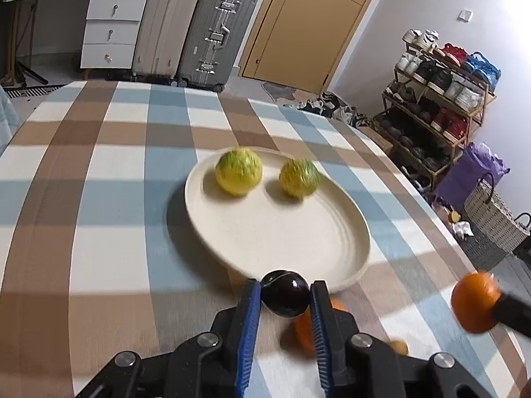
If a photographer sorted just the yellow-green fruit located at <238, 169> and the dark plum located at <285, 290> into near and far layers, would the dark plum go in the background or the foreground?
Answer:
The foreground
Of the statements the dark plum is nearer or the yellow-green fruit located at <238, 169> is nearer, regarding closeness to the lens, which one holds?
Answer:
The dark plum is nearer
